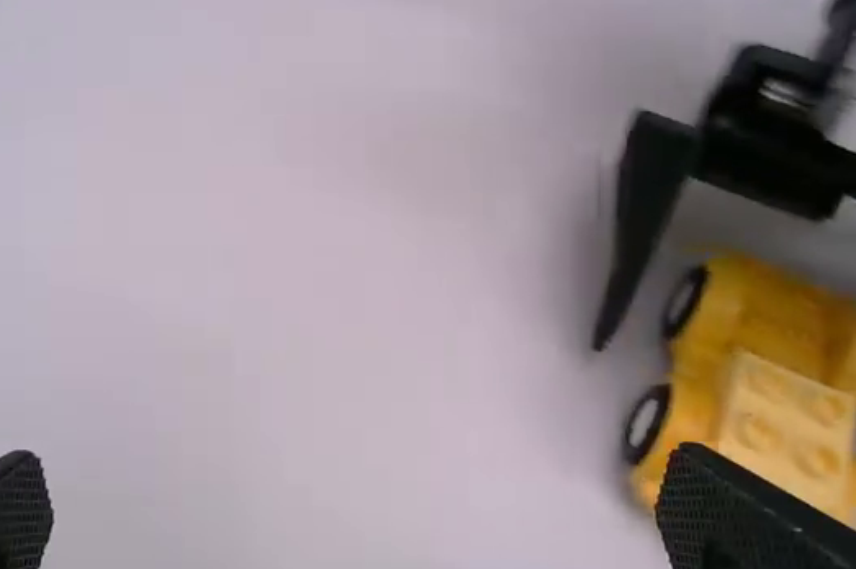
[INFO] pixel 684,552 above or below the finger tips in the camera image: below
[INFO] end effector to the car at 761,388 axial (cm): 7.2
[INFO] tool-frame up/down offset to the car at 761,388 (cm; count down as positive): 4.0
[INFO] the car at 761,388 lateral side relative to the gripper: right
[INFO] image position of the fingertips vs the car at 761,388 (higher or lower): lower
